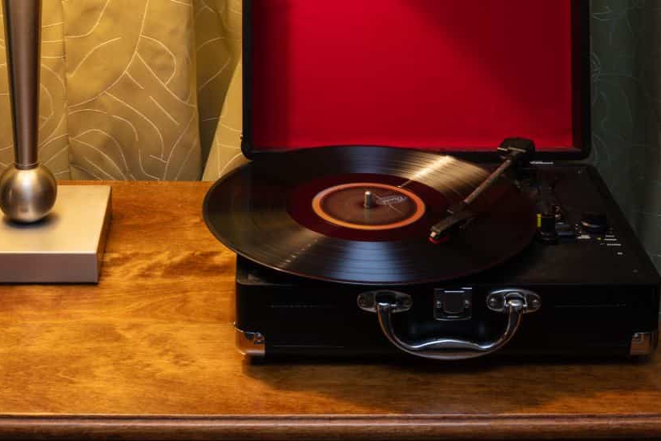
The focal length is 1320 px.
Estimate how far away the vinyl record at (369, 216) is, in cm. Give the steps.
Edge pixels: (201, 214), (535, 214)
Real span ≈ 26.7 cm
Apparent span = 535 - 201 = 334 px
Distance = focal length · real span / apparent span = 1320 · 26.7 / 334 = 105.5 cm
